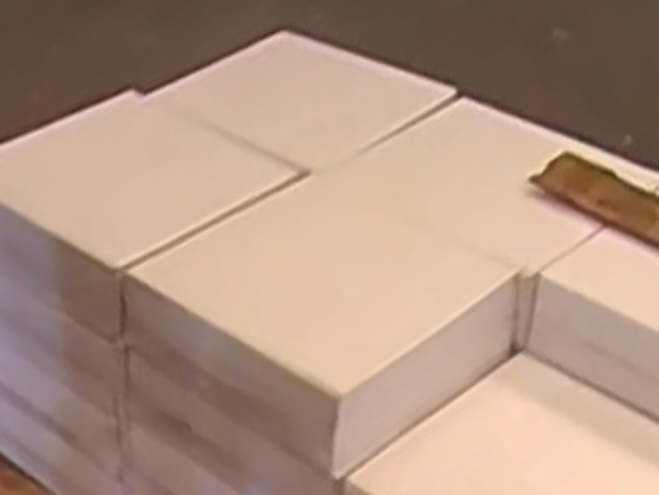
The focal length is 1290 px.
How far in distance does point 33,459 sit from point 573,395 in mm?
708

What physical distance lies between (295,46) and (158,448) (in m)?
0.70

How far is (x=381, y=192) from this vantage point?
170.0 centimetres

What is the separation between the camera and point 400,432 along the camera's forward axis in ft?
4.51

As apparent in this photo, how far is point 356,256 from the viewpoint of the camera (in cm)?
167.3

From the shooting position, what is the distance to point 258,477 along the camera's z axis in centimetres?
138.4

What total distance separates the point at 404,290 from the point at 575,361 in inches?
11.48

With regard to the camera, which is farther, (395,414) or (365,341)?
(365,341)

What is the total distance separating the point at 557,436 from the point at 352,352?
364 millimetres

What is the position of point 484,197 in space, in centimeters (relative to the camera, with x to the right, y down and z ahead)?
(21.0, -6.8, 176.6)

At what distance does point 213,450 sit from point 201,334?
0.16 meters

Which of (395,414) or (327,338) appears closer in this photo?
(395,414)

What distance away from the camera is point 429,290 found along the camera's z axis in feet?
5.69

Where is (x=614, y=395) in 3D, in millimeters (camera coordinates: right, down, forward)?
(323, 168, 1470)

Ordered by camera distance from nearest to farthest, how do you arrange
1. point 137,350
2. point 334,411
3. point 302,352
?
point 334,411 → point 137,350 → point 302,352

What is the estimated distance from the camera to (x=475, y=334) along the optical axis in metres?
1.41

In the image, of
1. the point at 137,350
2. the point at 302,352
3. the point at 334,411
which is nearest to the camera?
the point at 334,411

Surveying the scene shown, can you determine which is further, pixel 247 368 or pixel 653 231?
pixel 653 231

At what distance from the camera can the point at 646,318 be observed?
1513 mm

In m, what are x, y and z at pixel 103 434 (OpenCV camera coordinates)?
(-0.273, 0.226, 1.552)

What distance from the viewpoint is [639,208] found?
1580mm

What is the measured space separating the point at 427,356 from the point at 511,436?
0.437 ft

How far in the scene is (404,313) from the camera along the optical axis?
1721 millimetres
